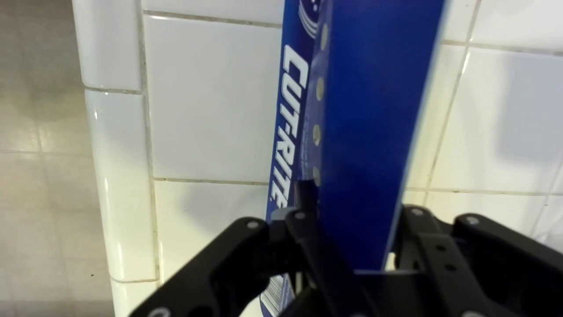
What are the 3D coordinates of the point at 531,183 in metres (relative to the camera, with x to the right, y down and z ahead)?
(0.210, 0.019, 0.274)

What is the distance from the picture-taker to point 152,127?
0.727ft

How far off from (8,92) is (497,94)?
1.342 metres

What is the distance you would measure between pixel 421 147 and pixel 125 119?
215mm

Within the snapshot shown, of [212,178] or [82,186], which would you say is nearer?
[212,178]

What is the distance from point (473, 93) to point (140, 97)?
0.767 feet

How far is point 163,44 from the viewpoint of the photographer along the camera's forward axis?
0.203m

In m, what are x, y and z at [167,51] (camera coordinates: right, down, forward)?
(-0.073, -0.069, 0.204)

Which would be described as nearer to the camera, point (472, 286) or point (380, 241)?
point (472, 286)

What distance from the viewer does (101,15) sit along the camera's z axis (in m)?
0.193

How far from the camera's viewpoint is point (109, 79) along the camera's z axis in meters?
0.207

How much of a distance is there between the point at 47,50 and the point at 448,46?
47.08 inches

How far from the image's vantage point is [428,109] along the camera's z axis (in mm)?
236

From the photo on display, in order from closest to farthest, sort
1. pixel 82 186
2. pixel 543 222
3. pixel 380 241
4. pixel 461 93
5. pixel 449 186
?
pixel 380 241, pixel 461 93, pixel 449 186, pixel 543 222, pixel 82 186

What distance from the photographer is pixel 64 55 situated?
1.024 metres

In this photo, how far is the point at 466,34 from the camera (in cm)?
21.8

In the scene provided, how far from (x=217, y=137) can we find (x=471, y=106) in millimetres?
188

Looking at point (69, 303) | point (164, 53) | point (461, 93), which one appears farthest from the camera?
point (69, 303)

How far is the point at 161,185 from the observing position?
0.239 meters

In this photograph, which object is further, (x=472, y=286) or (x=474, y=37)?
(x=474, y=37)

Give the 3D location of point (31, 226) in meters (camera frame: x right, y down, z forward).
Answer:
(-0.975, 0.255, 1.247)

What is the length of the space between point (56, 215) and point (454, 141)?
1.424 meters

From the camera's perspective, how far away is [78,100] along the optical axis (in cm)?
108.2
